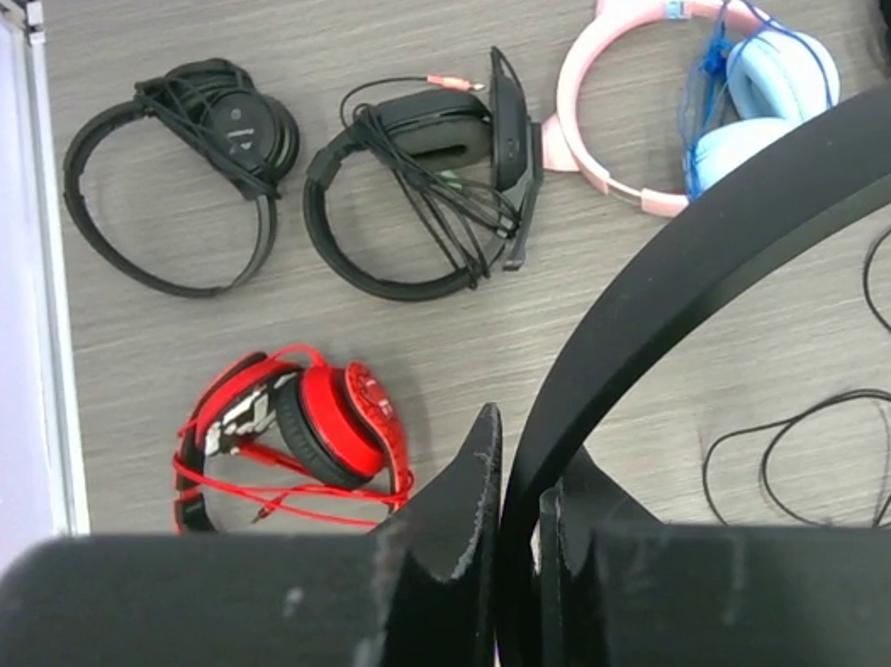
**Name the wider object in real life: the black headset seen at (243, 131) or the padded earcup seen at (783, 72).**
black headset

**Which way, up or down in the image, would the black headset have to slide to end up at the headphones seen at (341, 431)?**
down

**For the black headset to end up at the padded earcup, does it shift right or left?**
right

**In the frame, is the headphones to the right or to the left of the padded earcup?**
left

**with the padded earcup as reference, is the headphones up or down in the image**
down

